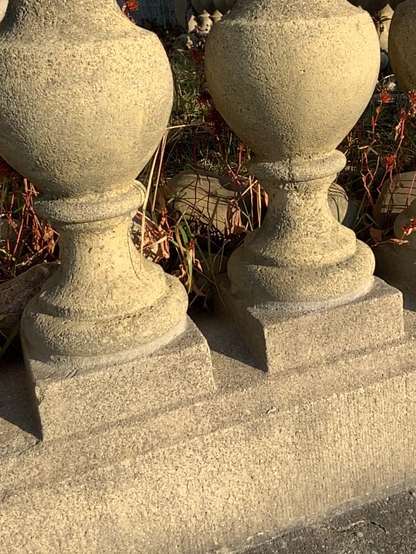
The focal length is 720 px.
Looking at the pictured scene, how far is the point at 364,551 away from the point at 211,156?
53 cm

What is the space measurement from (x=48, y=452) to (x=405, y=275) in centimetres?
52

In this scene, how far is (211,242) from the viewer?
1023mm

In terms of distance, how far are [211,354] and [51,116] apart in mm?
348

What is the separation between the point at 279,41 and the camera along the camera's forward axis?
74 cm

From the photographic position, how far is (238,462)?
852 millimetres

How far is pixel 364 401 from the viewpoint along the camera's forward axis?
2.91ft

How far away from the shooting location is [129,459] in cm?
80

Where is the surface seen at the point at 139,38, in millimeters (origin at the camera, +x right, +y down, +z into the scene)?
(-68, -239, 711)

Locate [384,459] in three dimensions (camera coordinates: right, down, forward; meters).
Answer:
(0.23, 0.23, 0.93)

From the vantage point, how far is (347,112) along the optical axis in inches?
31.4

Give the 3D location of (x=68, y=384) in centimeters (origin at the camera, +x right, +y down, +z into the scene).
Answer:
(-15, 11, 78)

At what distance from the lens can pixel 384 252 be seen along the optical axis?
3.30ft

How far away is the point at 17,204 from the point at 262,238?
1.01ft

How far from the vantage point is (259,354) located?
876mm

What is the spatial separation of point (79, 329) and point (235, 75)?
1.07 ft

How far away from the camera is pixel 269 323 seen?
0.85 meters

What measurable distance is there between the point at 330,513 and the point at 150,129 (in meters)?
0.52
